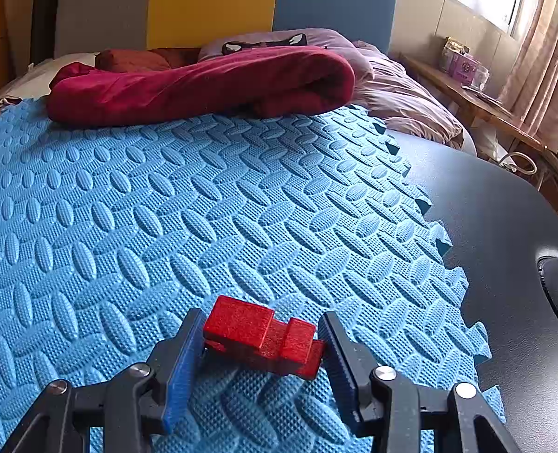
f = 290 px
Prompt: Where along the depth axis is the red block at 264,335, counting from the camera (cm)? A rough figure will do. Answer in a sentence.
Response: The depth of the red block at 264,335 is 9 cm.

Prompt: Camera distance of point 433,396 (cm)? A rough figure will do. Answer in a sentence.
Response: From the viewpoint of this photo, point 433,396 is 7 cm away.

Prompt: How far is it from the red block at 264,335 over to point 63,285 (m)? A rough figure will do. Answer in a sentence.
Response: The direct distance between the red block at 264,335 and point 63,285 works out to 0.11 m.

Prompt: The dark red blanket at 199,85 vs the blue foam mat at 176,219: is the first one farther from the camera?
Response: yes

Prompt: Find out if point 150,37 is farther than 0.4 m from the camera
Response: yes

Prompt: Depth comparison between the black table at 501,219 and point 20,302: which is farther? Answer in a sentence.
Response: Measured from the camera, the farther of the black table at 501,219 and point 20,302 is the black table at 501,219.

